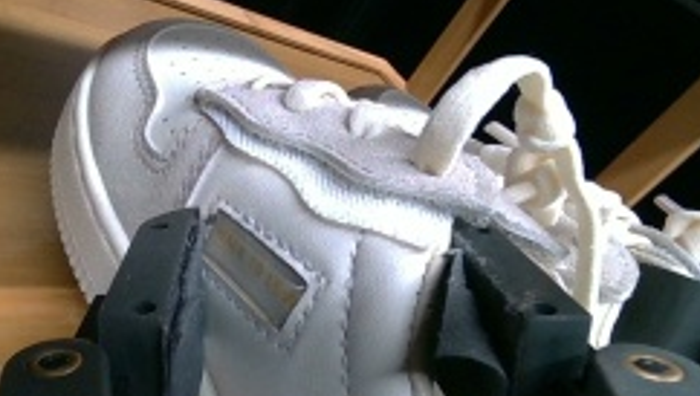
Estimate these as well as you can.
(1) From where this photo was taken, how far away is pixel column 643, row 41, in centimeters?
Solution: About 114.1 cm from the camera.
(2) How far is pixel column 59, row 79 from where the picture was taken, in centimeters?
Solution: Pixel column 59, row 79 sits about 20.5 cm away.
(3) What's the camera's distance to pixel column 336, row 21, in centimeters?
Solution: The depth is 151.3 cm.
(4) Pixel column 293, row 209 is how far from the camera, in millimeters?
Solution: Depth: 97 mm.
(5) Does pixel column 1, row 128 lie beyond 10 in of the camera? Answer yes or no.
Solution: no
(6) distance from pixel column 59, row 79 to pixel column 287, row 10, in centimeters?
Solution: About 143.2 cm, straight-line.
